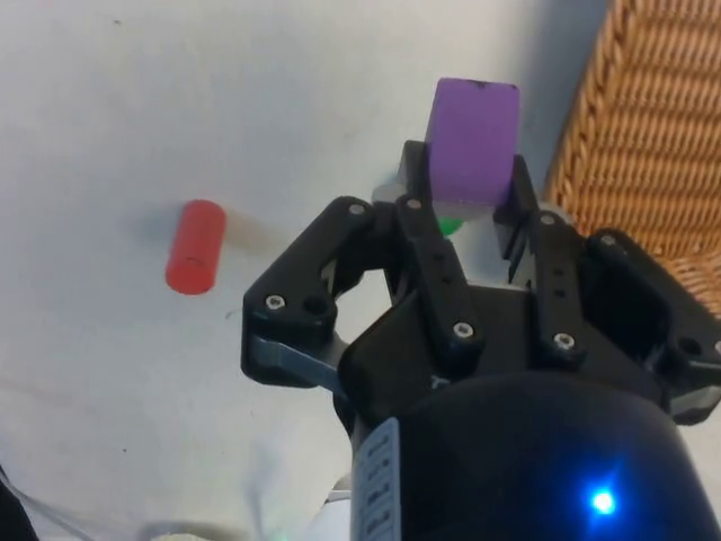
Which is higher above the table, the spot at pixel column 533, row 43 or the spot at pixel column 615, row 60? The spot at pixel column 615, row 60
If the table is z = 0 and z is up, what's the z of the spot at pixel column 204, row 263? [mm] 58 millimeters
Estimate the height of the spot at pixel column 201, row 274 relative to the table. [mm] 62 millimeters
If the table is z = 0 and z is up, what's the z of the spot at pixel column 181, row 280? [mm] 62 millimeters
